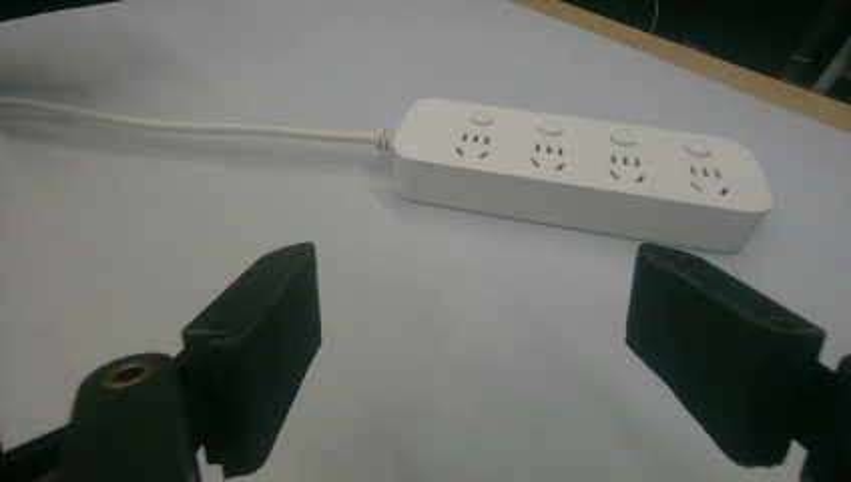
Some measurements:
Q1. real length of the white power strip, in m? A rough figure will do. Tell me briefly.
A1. The actual length of the white power strip is close to 0.20 m.

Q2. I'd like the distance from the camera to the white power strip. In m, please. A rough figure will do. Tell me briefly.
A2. The range from the camera to the white power strip is 0.23 m.

